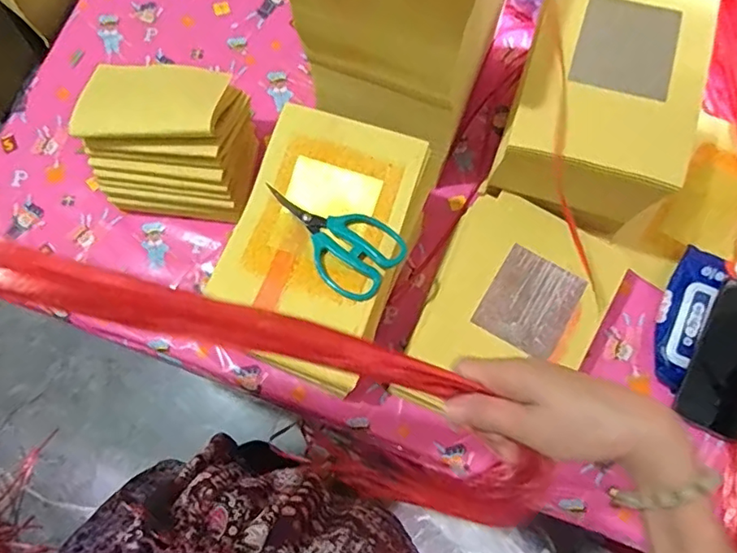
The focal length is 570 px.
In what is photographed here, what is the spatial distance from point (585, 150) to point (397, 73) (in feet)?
0.62

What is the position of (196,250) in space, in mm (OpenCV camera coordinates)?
(-211, -32, 689)

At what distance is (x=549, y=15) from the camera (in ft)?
1.93

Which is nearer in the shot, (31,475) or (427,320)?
(427,320)

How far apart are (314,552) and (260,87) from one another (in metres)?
0.57

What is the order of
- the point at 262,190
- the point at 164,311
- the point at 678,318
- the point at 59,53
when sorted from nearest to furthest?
the point at 164,311
the point at 262,190
the point at 678,318
the point at 59,53

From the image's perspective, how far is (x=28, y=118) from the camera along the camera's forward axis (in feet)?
2.36

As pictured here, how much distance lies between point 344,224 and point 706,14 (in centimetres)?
40.0

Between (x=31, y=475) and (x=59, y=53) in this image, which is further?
(x=31, y=475)

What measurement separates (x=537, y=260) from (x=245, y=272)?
31.3cm

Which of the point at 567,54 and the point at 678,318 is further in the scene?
the point at 678,318

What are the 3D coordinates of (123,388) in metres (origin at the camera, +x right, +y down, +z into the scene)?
(-0.594, 0.270, 1.343)

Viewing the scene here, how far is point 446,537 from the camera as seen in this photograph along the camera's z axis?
31.11 inches

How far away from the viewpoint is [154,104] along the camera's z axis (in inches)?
22.91

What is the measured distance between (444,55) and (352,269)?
0.21 meters

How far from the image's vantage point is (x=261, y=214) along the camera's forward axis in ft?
1.88

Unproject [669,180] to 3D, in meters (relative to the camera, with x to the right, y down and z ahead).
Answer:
(0.269, -0.085, 0.524)

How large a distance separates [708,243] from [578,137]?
27.9 centimetres

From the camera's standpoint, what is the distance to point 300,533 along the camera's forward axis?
1.488ft

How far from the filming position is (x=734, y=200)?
699mm

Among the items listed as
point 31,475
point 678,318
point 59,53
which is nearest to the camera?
point 678,318

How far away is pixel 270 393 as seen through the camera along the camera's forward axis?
0.65 meters

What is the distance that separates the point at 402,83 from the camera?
0.57 metres
